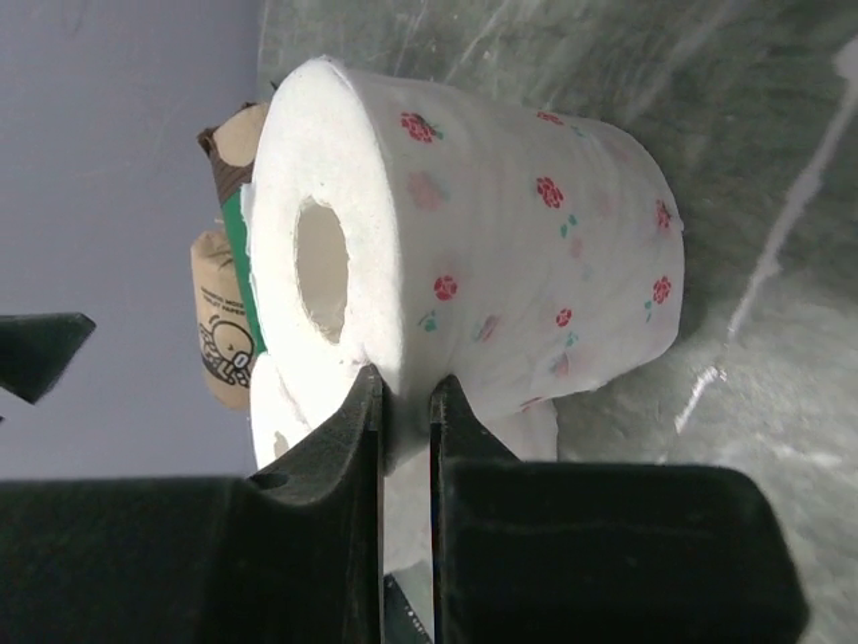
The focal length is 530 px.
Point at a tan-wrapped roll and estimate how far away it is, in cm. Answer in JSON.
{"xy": [221, 321], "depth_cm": 36.9}
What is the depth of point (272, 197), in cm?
17.3
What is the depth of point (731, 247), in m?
0.172
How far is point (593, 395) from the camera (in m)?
0.230
